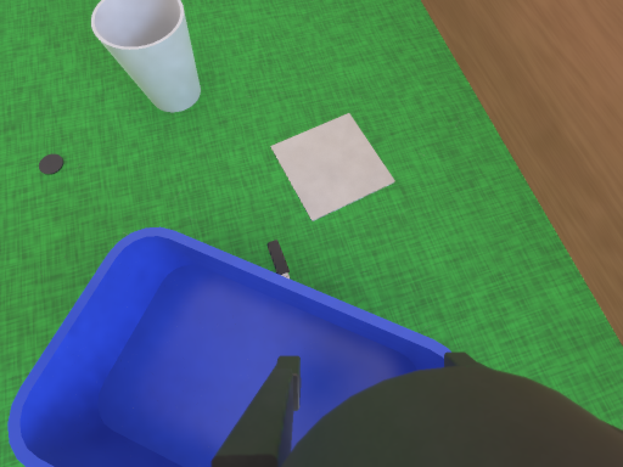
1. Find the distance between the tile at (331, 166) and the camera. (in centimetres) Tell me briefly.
37.6 cm, roughly.
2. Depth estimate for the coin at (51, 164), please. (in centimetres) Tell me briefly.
I'd say 37.3 cm.
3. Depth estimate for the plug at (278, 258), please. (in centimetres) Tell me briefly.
Roughly 33.6 cm.
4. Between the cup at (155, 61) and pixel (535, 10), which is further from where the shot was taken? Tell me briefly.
Pixel (535, 10), I'd say.
